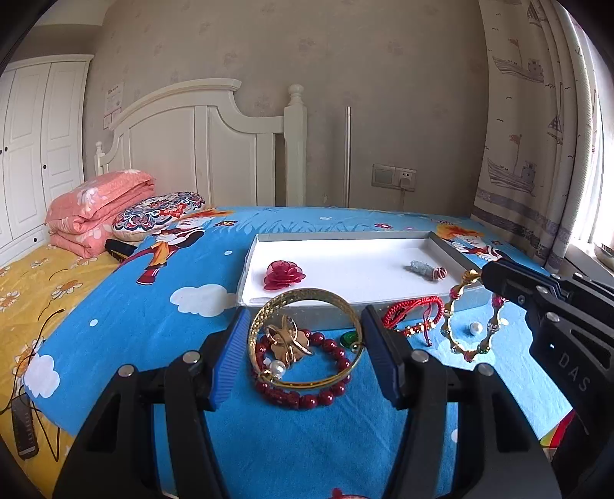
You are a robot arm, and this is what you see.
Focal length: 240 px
**Question:** Let me know the depth of the loose pearl at pixel (476, 327). Answer in mm.
**Answer:** 189 millimeters

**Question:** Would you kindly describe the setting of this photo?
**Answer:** It is a bedroom, with a white wooden headboard against a patterned wall.

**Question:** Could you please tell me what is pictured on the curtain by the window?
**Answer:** Sailing boats

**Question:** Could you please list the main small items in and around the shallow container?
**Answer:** There is a dark red flower-shaped piece, a small grey-blue object, a gold-coloured bangle, a dark red beaded bracelet, a red cord with beads, and a gold-coloured bracelet with coloured pieces.

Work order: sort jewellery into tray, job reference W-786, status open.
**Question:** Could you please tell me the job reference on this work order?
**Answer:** W-786

